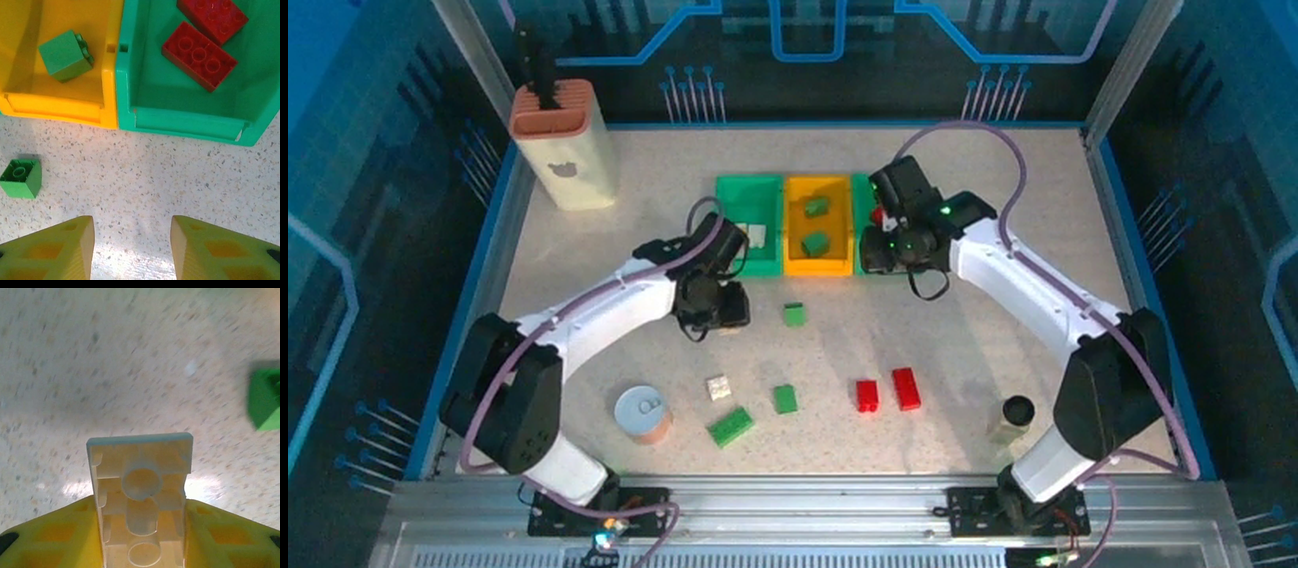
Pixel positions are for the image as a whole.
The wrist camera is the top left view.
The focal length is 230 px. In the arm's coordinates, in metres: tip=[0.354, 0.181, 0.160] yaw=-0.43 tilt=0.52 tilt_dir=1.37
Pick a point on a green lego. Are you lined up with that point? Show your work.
Green lego: pixel (64, 55)
Spot straight below the gripper: (149, 181)
Offset right in the picture ≈ -0.076 m
Offset up in the picture ≈ 0.123 m
Picture right, in the arm's axes = (cos(yaw), sin(yaw)) = (cos(-0.43), sin(-0.43)) = (0.909, -0.417)
Picture up, in the arm's axes = (-sin(yaw), cos(yaw)) = (0.417, 0.909)
Move = offset right × picture right + offset up × picture up = -0.076 × (0.909, -0.417) + 0.123 × (0.417, 0.909) = (-0.018, 0.143) m
Goal = tip + move = (0.354, 0.181) + (-0.018, 0.143) = (0.336, 0.324) m
Distance to move = √((-0.018)² + 0.143²) = 0.144 m
Lined up (within 0.02 m)? 0.144 ≥ 0.02, so no
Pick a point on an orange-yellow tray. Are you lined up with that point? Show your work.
Orange-yellow tray: pixel (58, 105)
Spot straight below the gripper: (149, 181)
Offset right in the picture ≈ -0.079 m
Offset up in the picture ≈ 0.075 m
Picture right, in the arm's axes = (cos(yaw), sin(yaw)) = (cos(-0.43), sin(-0.43)) = (0.909, -0.417)
Picture up, in the arm's axes = (-sin(yaw), cos(yaw)) = (0.417, 0.909)
Move = offset right × picture right + offset up × picture up = -0.079 × (0.909, -0.417) + 0.075 × (0.417, 0.909) = (-0.041, 0.101) m
Goal = tip + move = (0.354, 0.181) + (-0.041, 0.101) = (0.313, 0.282) m
Distance to move = √((-0.041)² + 0.101²) = 0.109 m
Lined up (within 0.02 m)? 0.109 ≥ 0.02, so no
